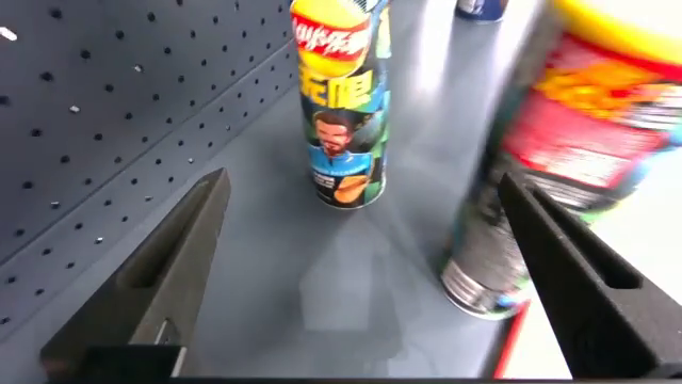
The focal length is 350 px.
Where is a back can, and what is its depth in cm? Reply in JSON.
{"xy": [343, 107], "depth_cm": 20.9}
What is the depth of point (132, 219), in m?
0.290
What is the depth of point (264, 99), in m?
0.365
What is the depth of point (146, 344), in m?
0.070
